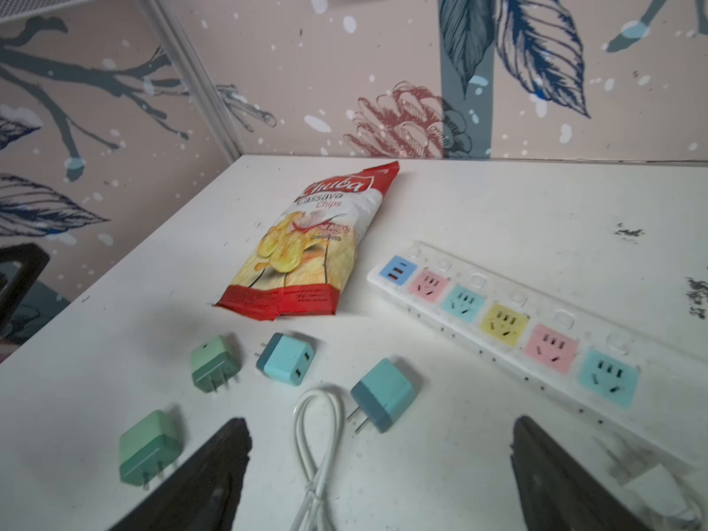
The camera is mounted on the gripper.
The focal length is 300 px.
Query: Is the teal plug at pixel <286, 358> in the direction the gripper goes when it moves left in the camera image?
Result: yes
Query: A point one quarter of the way from the long power strip toward the green plug at pixel <215, 366> lies on which side of the long power strip, right or left?
Result: left
Query: Suppose a fan blew on the green plug at pixel <215, 366> from the side that faces away from the centre of the picture. Which way would it get pushed, left or right?
Result: right
Query: If the long power strip were pushed a little toward the right edge of the frame, would it get farther from the centre?
Result: yes
